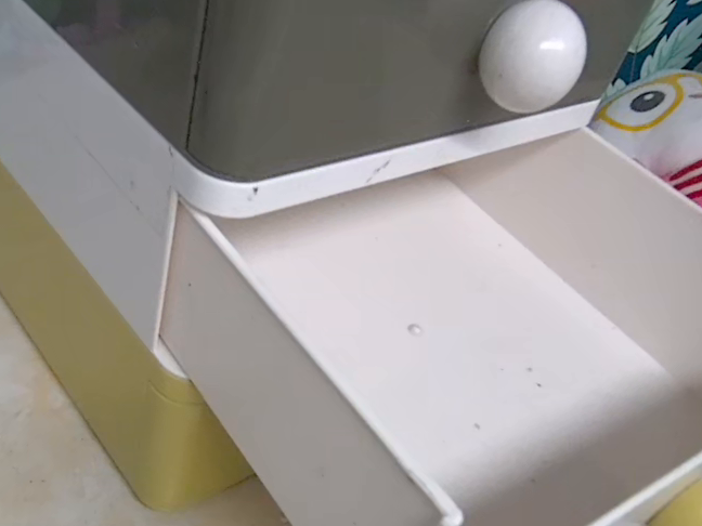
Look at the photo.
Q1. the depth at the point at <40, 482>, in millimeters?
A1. ~271 mm.

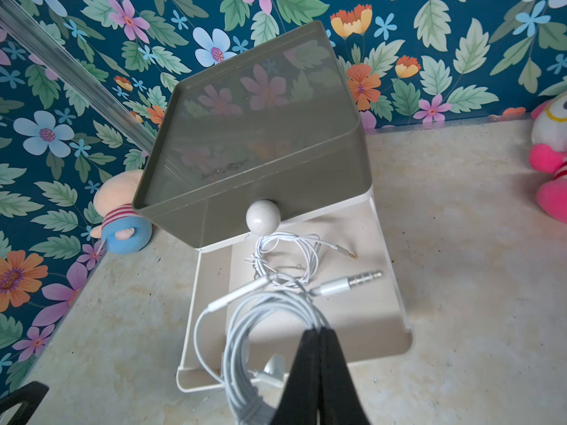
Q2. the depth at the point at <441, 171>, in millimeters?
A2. ~347 mm.

